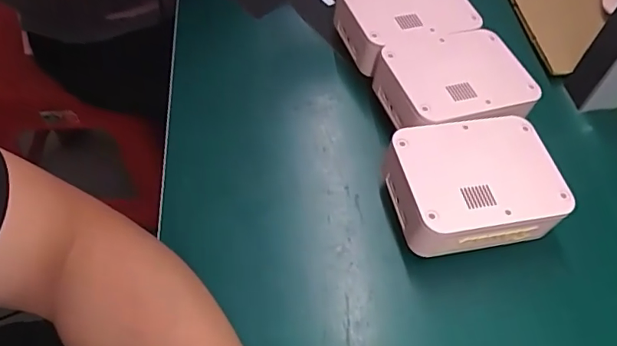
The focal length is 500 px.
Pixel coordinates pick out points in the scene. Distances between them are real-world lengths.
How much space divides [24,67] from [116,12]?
20.2 cm

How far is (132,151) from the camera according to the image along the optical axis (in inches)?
32.81

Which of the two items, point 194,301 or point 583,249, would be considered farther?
point 583,249

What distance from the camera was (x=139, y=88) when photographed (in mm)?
731

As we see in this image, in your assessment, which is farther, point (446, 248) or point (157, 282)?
point (446, 248)

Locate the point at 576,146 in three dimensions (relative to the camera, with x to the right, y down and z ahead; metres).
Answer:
(0.254, -0.025, 0.470)

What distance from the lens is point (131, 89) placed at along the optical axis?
0.739m

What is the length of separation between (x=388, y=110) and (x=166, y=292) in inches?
10.31

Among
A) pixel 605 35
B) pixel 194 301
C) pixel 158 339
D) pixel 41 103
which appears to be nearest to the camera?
pixel 158 339

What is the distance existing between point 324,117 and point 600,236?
0.272m

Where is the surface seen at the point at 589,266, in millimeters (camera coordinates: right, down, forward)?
(254, 84, 448)

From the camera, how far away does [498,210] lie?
36.9 cm

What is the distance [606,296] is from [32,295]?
468mm

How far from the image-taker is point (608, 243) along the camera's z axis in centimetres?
43.7

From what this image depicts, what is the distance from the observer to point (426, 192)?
1.201 feet

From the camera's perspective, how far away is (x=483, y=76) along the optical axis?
1.473ft

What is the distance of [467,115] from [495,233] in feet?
0.337

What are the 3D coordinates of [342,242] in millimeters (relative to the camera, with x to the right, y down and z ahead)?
(28, 57, 413)

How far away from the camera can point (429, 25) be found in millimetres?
479

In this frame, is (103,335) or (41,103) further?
(41,103)

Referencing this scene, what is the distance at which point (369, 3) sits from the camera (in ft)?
1.647

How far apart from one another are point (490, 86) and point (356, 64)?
0.437 ft

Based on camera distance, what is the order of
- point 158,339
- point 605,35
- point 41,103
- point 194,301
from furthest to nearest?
point 41,103
point 605,35
point 194,301
point 158,339
